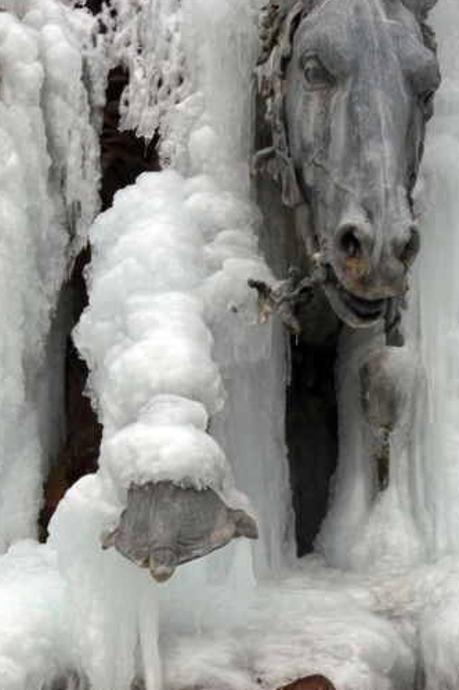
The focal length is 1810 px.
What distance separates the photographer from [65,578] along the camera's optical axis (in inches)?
171

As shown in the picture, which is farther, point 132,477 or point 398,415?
point 398,415

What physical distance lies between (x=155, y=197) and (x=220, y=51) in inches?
17.1

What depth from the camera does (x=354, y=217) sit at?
421cm

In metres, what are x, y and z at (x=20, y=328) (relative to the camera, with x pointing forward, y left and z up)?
(5.03, 0.58, 0.05)

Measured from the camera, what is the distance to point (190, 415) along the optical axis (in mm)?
4317

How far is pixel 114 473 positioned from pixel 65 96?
1.42 metres

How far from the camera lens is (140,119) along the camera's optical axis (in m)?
5.25

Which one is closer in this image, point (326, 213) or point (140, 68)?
point (326, 213)

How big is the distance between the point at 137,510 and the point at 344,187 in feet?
2.99

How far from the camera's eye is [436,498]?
499 centimetres

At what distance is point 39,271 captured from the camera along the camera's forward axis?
511 centimetres

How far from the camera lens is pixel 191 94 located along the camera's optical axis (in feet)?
16.8

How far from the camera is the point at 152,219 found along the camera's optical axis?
4.87 meters

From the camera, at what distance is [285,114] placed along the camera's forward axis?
4.64 m

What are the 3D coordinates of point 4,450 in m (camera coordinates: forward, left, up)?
(5.03, 0.63, -0.29)

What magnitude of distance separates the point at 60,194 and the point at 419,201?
105 centimetres

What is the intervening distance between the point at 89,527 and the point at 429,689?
946 mm

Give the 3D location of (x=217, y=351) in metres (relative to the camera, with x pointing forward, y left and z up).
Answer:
(4.83, 0.03, -0.02)

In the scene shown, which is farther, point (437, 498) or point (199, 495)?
point (437, 498)

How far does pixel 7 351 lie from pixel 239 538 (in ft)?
3.07
